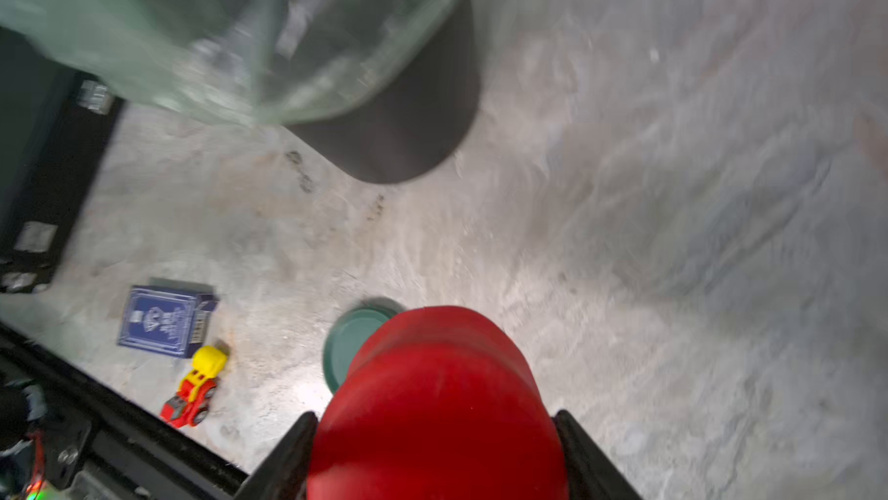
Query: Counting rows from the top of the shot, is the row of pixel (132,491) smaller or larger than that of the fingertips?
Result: larger
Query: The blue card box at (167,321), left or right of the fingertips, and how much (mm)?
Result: 274 millimeters to the left
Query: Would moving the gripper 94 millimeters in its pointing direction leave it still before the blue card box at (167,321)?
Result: yep
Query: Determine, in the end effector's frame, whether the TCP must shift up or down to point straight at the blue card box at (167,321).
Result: down
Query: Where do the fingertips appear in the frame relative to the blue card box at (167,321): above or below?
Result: below
